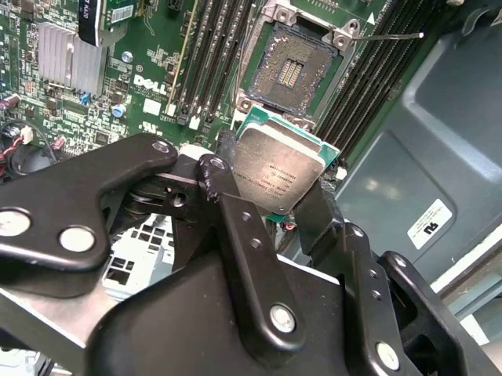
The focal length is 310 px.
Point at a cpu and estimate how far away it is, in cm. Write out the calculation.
Position in the image: (279, 168)
Endpoints: (235, 142), (312, 185)
Span in the image = sqrt((312 - 235)^2 + (185 - 142)^2) = 88 px
Actual span: about 4.2 cm
Distance = focal length * actual span / span in the image = 310 * 4.2 / 88 = 14.8 cm
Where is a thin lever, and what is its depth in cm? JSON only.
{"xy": [392, 36], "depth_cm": 18.9}
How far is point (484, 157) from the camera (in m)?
0.17
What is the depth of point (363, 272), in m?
0.09
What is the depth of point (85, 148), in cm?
28.1
